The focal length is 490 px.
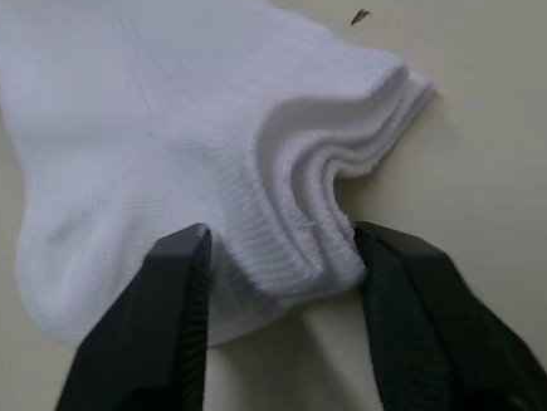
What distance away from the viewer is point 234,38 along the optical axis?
123mm

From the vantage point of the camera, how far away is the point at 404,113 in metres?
0.102

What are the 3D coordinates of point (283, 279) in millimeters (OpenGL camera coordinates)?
(2, -13, -88)

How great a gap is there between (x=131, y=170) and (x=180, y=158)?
1.6cm

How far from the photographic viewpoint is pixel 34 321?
118mm

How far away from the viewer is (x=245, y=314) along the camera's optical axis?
0.096 m

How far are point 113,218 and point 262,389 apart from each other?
0.162 ft

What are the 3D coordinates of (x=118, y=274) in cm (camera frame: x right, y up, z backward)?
(-3.4, -1.5, -10.7)

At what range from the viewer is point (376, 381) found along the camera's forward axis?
90 millimetres

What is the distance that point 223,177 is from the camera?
0.095m

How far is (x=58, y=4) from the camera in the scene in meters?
0.154

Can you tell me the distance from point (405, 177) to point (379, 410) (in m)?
0.045

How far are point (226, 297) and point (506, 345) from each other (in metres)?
0.048

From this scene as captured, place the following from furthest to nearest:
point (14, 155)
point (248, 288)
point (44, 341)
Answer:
point (14, 155) → point (44, 341) → point (248, 288)

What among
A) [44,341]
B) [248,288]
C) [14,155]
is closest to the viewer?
[248,288]

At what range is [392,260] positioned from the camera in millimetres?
80

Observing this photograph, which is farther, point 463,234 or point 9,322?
point 9,322

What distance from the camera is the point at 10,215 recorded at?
13.5 centimetres

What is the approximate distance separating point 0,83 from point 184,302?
121 mm

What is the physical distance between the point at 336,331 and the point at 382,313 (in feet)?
0.054

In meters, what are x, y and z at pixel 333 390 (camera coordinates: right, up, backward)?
(0.011, -0.035, -0.095)

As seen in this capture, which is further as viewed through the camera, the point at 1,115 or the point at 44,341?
the point at 1,115

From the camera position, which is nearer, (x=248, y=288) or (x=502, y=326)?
(x=502, y=326)
